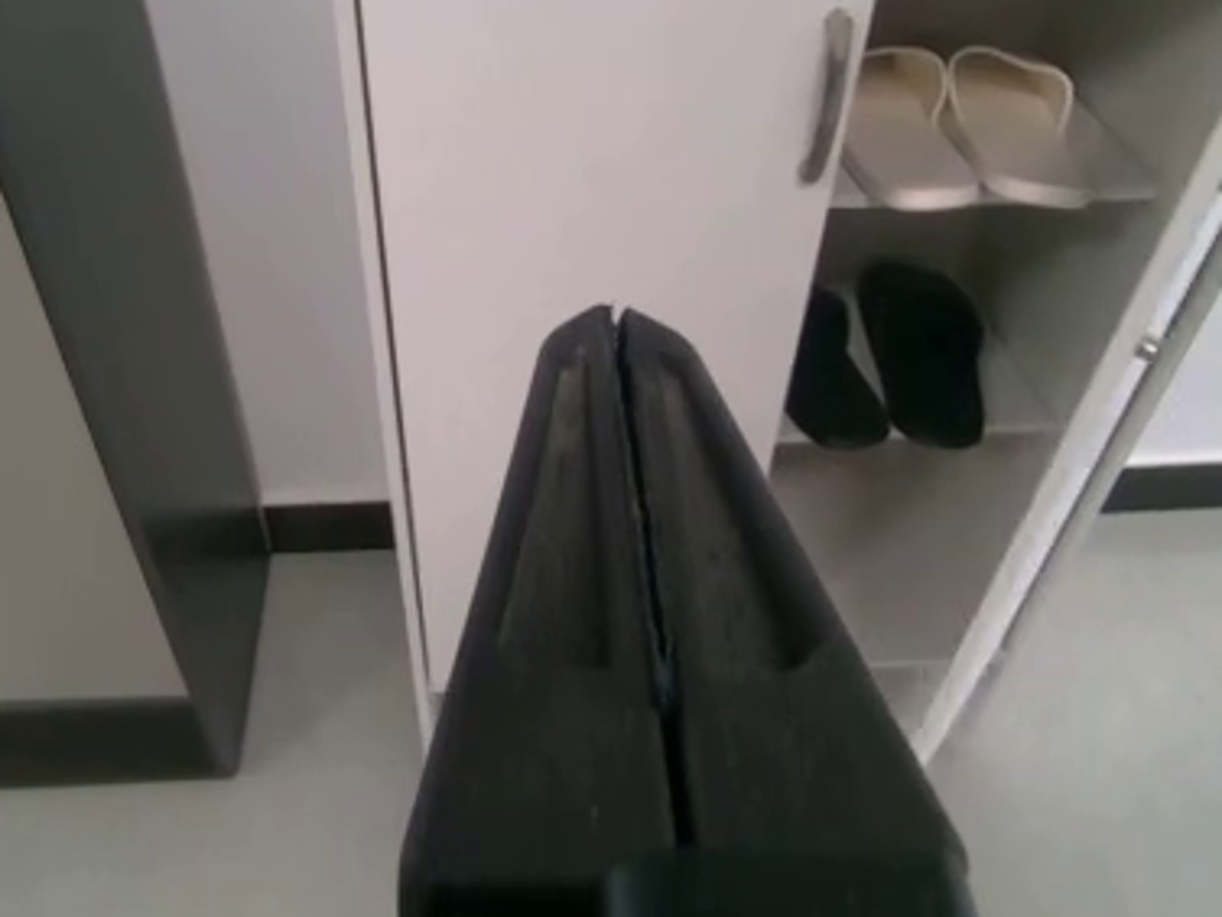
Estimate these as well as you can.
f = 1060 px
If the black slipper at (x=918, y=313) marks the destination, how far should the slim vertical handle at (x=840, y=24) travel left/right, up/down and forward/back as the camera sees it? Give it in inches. right by 6.7 inches / down by 4.5 inches / forward by 14.1 inches
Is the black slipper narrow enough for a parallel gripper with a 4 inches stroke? yes
